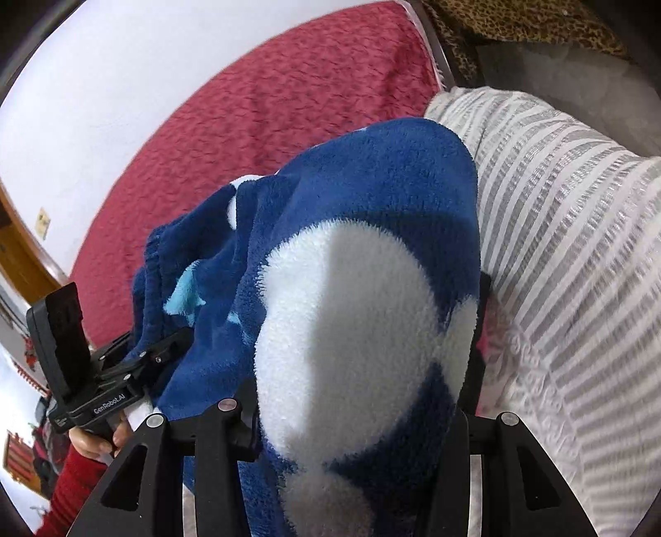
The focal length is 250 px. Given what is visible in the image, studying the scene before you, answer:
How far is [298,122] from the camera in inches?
14.26

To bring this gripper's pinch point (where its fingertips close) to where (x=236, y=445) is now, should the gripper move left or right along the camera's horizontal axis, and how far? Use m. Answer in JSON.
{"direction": "left", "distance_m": 0.032}

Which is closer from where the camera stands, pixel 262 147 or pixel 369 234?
pixel 369 234

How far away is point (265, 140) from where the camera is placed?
1.242 ft

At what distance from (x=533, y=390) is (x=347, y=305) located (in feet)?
0.78

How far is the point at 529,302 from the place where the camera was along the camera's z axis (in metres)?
0.18

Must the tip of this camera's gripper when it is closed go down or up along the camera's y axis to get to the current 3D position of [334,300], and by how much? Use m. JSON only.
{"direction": "up", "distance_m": 0.034}

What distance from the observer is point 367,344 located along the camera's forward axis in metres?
0.06

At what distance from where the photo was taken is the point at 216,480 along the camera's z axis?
47 mm

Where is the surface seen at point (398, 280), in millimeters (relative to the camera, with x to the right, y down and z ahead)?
(17, -2, 64)

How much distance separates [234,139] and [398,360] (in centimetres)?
46.6

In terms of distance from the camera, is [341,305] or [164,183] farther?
[164,183]

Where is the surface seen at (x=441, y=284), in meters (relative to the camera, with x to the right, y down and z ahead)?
(0.031, -0.001, 0.065)

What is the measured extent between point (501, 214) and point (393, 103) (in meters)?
0.29

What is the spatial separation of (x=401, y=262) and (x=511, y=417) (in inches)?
2.78

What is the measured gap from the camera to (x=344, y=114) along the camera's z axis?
13.89 inches

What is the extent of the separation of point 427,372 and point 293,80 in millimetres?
468

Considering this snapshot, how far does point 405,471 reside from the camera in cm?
5.4

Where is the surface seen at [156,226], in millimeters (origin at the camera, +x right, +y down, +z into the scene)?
(-397, -143, 468)

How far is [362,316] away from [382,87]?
1.468ft

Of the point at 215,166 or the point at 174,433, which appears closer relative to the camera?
the point at 174,433

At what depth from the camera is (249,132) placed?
370 mm

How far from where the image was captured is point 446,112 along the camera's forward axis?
0.28 m

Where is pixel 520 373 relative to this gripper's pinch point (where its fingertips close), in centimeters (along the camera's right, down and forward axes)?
(19.3, 5.0, 6.7)

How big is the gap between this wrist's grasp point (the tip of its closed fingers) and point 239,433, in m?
0.07
